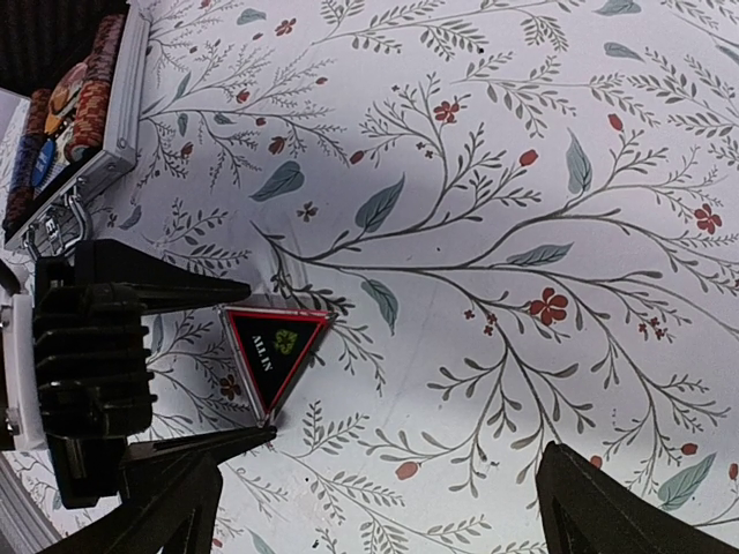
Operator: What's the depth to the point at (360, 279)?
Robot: 7.2 inches
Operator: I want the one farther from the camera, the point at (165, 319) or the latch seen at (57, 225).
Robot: the latch seen at (57, 225)
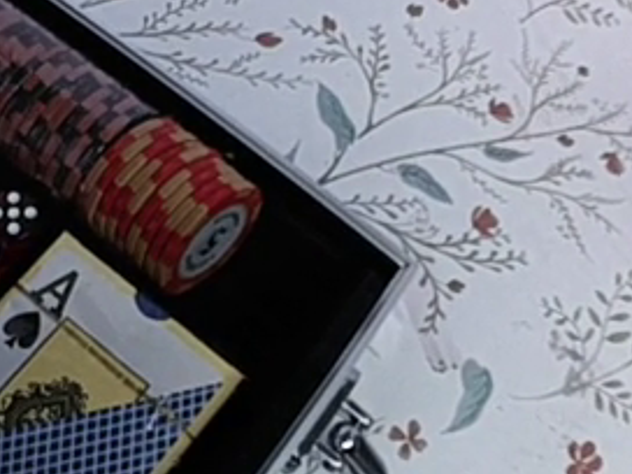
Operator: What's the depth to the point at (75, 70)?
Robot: 8.3 inches
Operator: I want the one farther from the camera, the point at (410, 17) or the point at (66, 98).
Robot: the point at (410, 17)
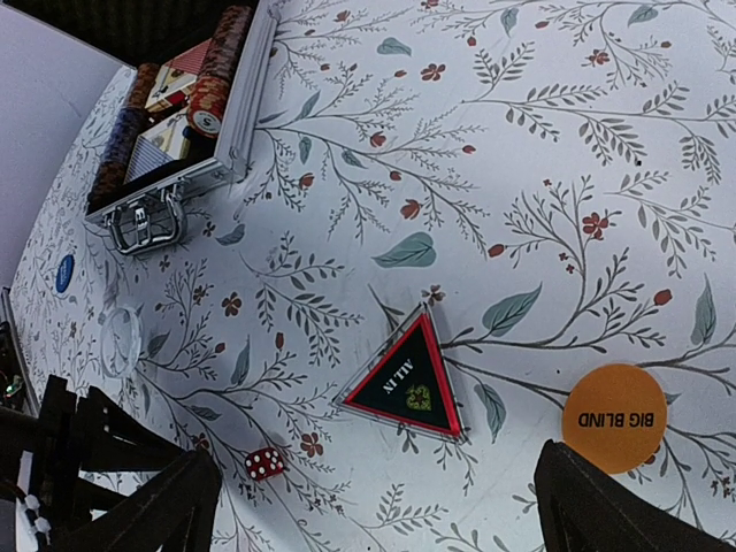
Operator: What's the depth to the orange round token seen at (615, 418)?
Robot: 5.4 inches
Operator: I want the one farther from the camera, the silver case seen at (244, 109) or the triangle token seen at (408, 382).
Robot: the silver case
